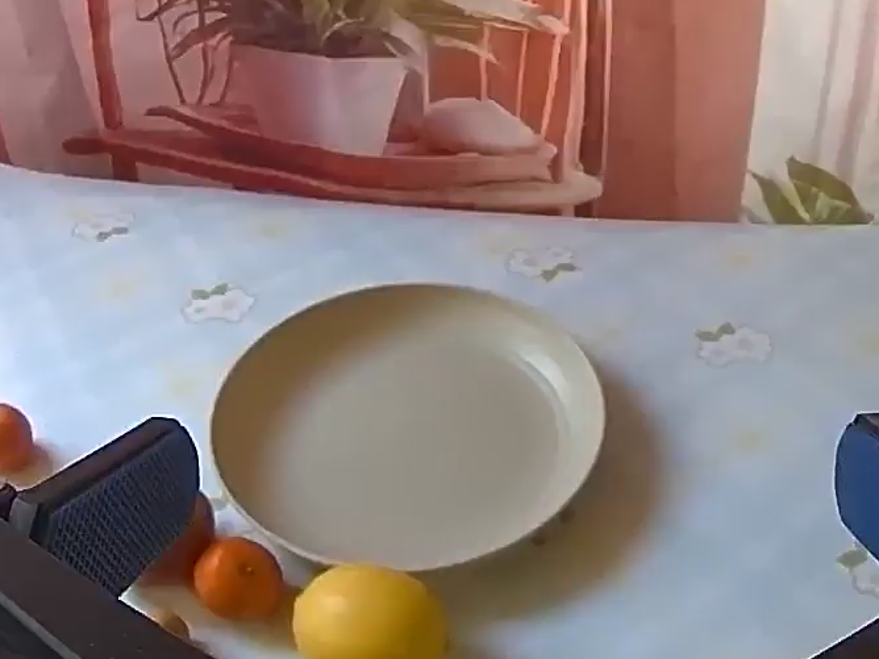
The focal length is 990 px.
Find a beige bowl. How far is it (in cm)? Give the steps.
Location: (412, 428)
Edges: (211, 428), (603, 428)
Size in the image = 603 - 211 = 392 px
True size ~ 19.4 cm
Distance = focal length * true size / size in the image = 990 * 19.4 / 392 = 49.0 cm
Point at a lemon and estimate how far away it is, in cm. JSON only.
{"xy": [367, 624], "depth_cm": 35.1}
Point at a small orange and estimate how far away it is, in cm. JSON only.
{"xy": [236, 576], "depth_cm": 38.7}
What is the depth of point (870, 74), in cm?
67.9
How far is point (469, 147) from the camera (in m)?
0.747
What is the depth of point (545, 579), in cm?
42.3
